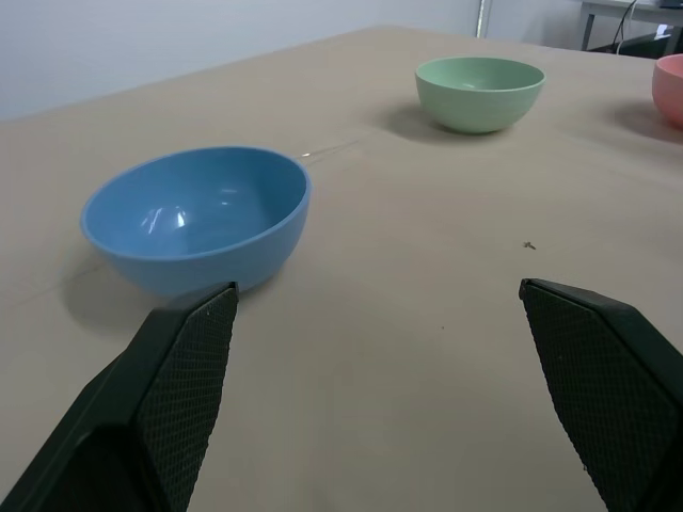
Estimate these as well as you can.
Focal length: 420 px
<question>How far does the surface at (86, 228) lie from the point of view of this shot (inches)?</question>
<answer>9.1</answer>
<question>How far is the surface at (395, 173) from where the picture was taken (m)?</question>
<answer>0.378</answer>
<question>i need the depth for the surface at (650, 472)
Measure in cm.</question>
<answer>6.2</answer>
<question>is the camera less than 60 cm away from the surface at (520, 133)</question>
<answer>yes</answer>
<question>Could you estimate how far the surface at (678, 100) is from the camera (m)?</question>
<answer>0.410</answer>
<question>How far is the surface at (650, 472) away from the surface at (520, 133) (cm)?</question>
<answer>42.9</answer>
